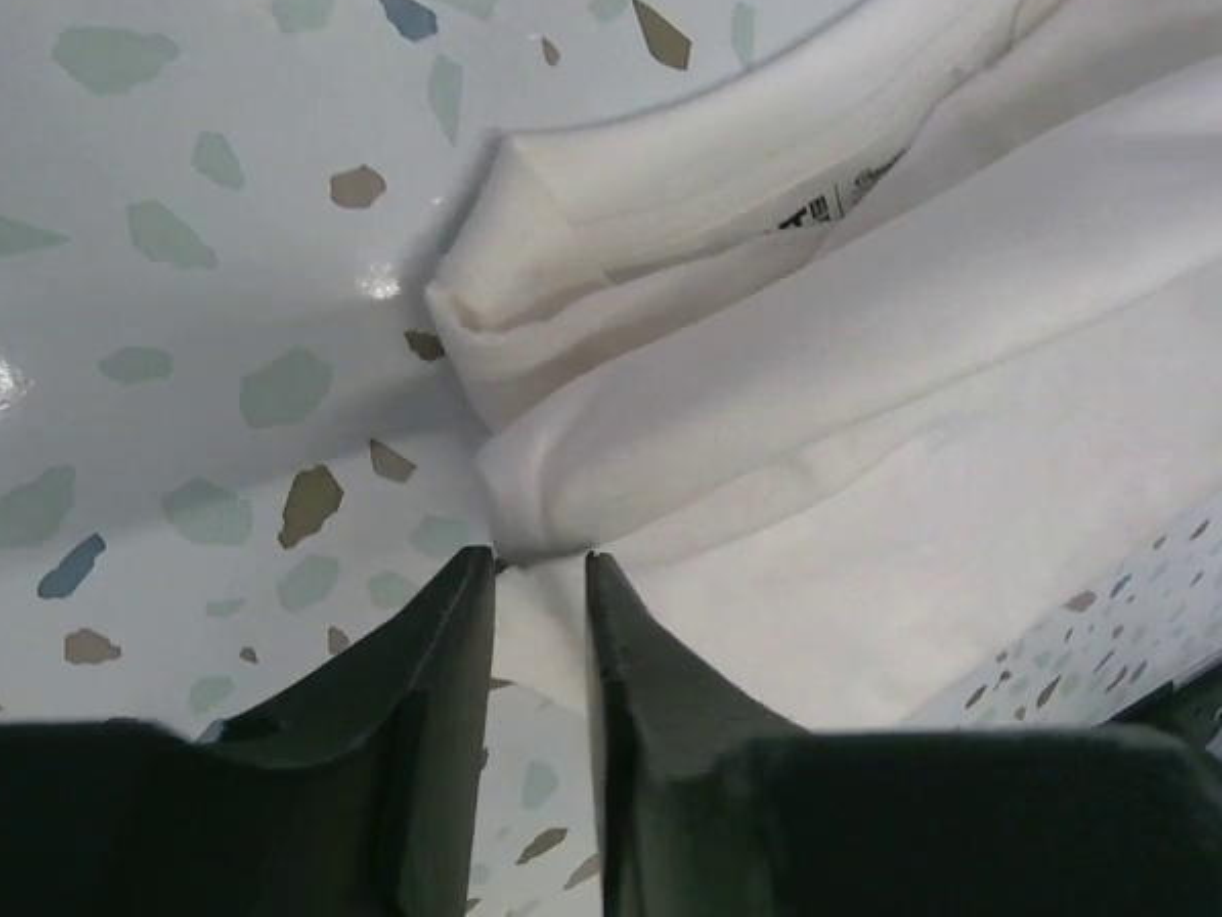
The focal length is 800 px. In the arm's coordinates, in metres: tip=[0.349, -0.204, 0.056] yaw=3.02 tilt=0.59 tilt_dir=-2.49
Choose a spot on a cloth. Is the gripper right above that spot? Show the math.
Cloth: at (850, 475)
Spot straight below the gripper: (456, 459)
Error right in the image ≈ 0.091 m
Error up in the image ≈ -0.009 m
Image right, in the arm's axes = (cos(yaw), sin(yaw)) = (cos(3.02), sin(3.02)) = (-0.993, 0.121)
Image up, in the arm's axes = (-sin(yaw), cos(yaw)) = (-0.121, -0.993)
Move = error right × image right + error up × image up = 0.091 × (-0.993, 0.121) + (-0.009) × (-0.121, -0.993) = (-0.089, 0.020) m
New position = tip + move = (0.349, -0.204) + (-0.089, 0.020) = (0.260, -0.184) m
Distance to move = √((-0.089)² + 0.020²) = 0.091 m
Lined up (within 0.02 m)? 0.091 ≥ 0.02, so no
